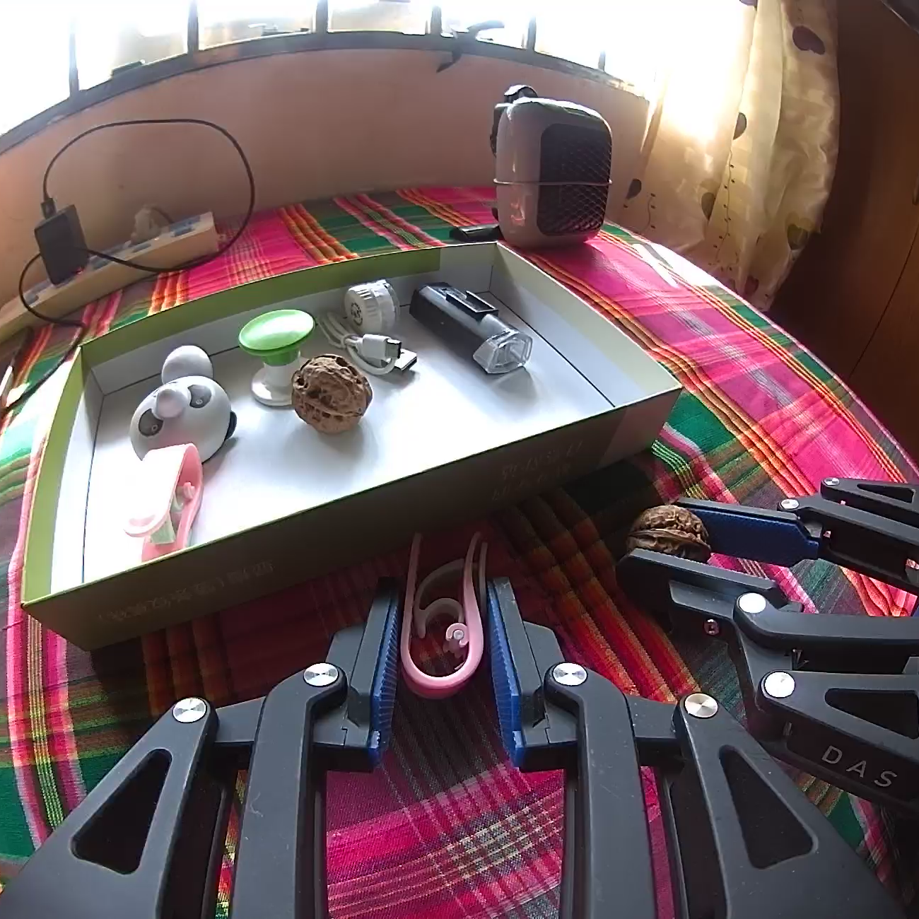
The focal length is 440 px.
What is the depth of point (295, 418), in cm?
17.5
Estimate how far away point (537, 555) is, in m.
0.141
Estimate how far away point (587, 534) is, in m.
0.147
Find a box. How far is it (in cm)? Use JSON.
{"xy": [451, 442], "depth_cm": 17.1}
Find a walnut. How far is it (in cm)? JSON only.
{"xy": [329, 390], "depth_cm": 15.3}
